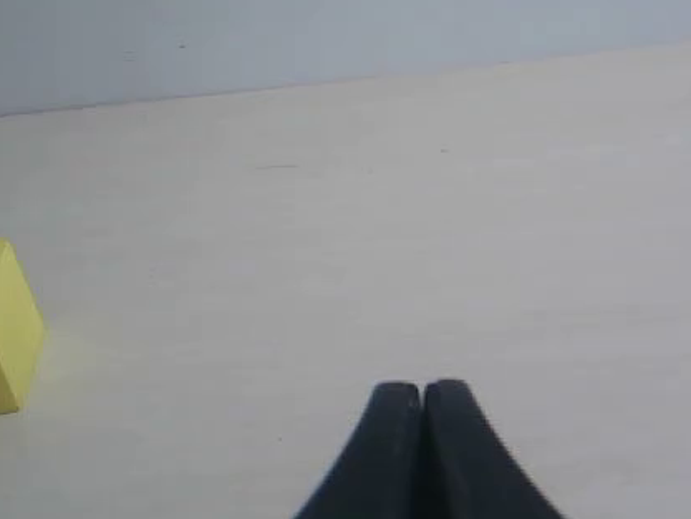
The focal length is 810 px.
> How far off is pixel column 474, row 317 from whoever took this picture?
about 42.0 cm
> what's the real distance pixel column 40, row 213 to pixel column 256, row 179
about 14.0 cm
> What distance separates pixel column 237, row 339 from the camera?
about 42.7 cm
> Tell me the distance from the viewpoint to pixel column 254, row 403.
about 38.9 cm
